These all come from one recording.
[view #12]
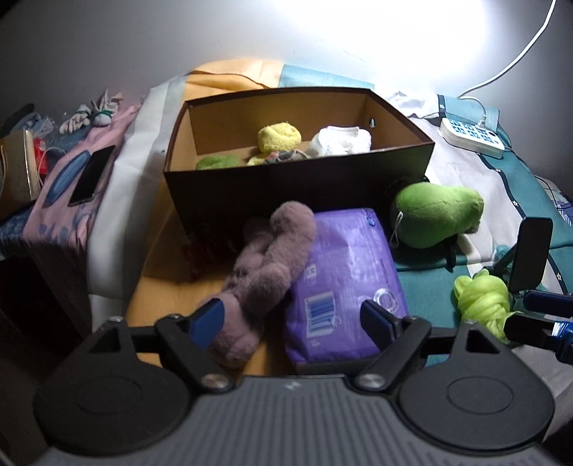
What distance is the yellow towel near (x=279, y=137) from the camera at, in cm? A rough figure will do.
40
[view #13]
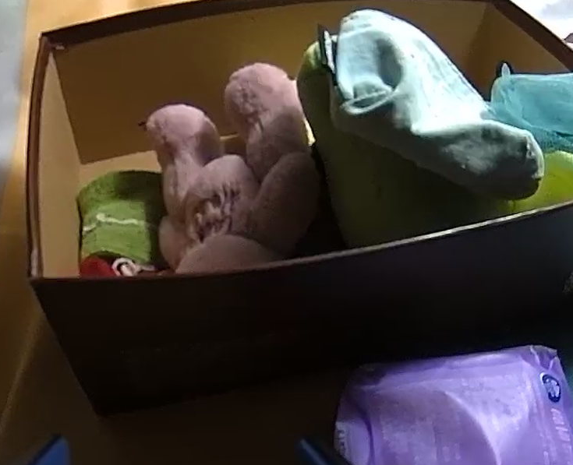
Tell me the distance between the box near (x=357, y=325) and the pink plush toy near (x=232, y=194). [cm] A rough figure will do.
9
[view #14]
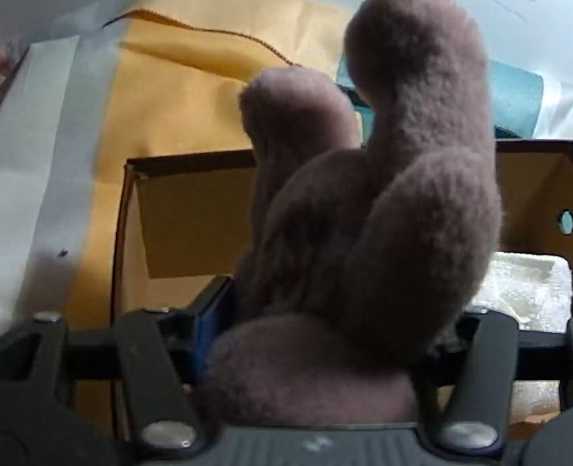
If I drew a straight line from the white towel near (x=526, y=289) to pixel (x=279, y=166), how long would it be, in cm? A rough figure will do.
26
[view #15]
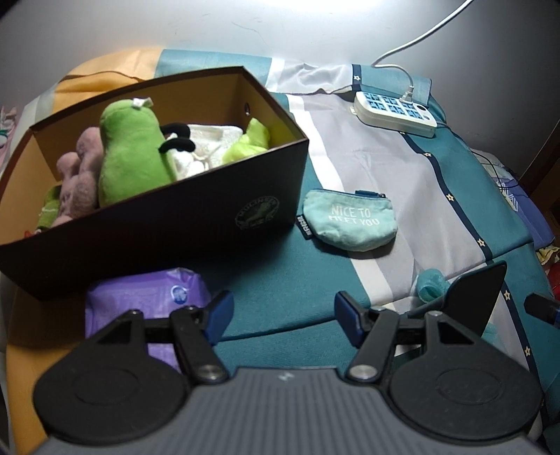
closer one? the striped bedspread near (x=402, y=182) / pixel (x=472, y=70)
striped bedspread near (x=402, y=182)
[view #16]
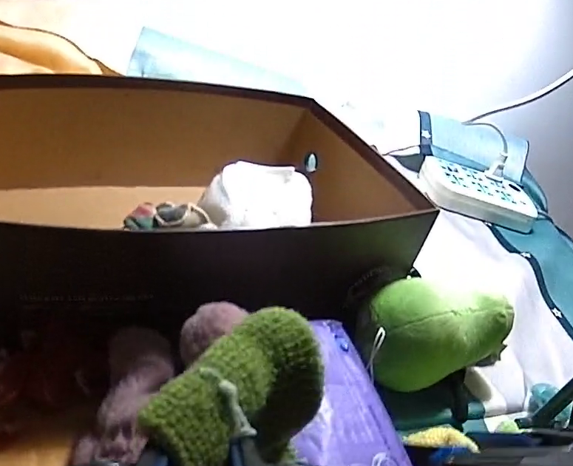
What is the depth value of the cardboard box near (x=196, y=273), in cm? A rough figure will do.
31
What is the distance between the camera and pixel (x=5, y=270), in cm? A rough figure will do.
26
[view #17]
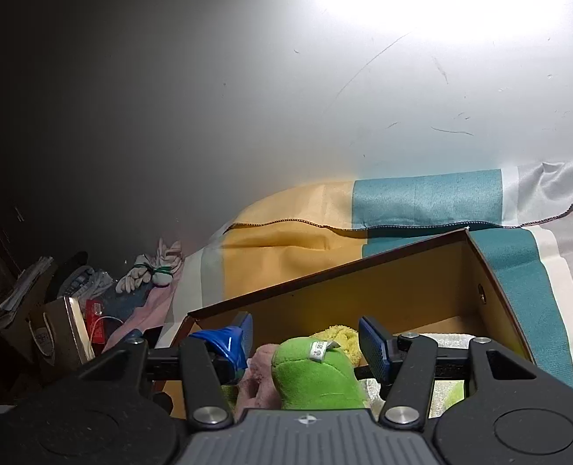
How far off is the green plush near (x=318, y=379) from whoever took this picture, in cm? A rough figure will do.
20
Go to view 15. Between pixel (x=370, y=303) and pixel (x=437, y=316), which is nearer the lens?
pixel (x=437, y=316)
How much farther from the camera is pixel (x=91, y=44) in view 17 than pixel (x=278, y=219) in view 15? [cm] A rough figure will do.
31
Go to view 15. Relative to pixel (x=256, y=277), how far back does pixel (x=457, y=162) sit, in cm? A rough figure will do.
17
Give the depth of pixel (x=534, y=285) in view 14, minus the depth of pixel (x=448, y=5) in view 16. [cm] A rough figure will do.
-44
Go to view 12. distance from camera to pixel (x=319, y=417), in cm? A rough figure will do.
4
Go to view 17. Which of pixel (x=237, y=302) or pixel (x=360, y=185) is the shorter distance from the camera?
pixel (x=237, y=302)
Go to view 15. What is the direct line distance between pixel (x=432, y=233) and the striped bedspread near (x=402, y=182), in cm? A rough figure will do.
9
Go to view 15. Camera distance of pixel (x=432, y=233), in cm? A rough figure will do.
30
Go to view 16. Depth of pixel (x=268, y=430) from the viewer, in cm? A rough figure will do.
14
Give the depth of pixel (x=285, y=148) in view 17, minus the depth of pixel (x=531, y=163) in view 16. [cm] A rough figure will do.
-41
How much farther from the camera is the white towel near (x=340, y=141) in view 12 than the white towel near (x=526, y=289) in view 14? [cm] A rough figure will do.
7
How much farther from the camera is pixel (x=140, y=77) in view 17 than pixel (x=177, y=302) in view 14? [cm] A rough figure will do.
22
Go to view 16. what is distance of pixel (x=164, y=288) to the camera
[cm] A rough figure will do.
30
